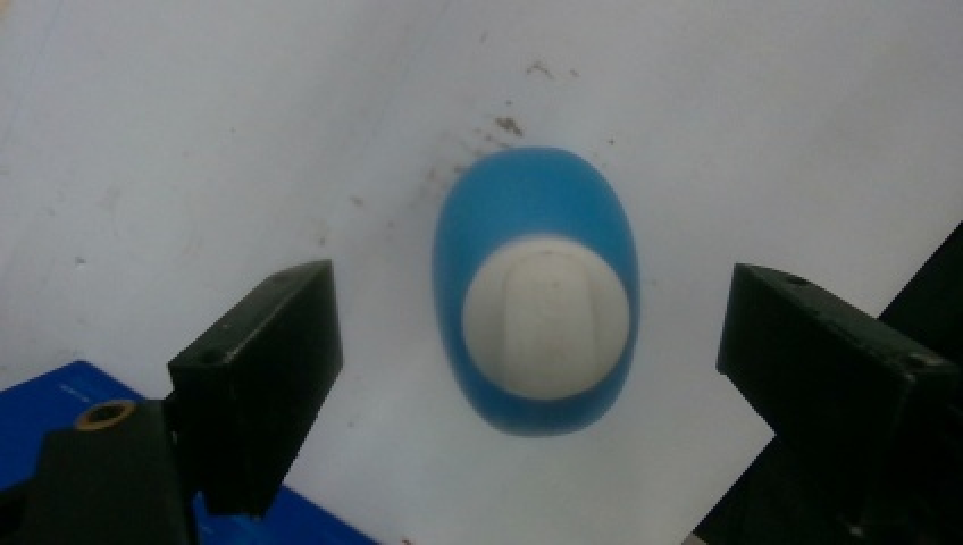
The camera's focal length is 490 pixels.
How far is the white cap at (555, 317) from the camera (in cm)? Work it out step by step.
Actual size ≈ 3.2 cm
Edge pixels: (464, 317), (627, 317)
Size in the image = 627 - 464 = 163 px
Distance from the camera = focal length * actual size / size in the image = 490 * 3.2 / 163 = 9.6 cm
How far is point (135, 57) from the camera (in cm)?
26.9
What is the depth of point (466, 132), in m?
0.27
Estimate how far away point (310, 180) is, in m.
0.28
